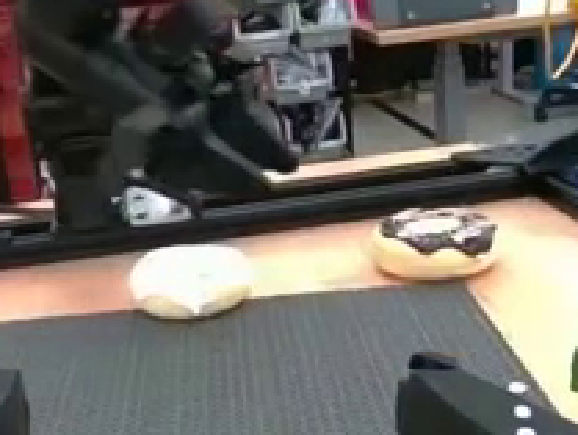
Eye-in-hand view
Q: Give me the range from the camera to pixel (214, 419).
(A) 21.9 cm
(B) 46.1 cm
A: B
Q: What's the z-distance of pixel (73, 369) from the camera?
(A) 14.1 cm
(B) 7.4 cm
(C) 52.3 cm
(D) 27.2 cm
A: C
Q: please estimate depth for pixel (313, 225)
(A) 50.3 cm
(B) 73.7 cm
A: B
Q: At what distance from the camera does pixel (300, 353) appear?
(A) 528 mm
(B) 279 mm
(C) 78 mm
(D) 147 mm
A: A
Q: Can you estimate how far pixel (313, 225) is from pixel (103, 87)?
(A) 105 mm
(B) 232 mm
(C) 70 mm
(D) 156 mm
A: B
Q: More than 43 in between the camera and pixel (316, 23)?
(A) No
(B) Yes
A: B
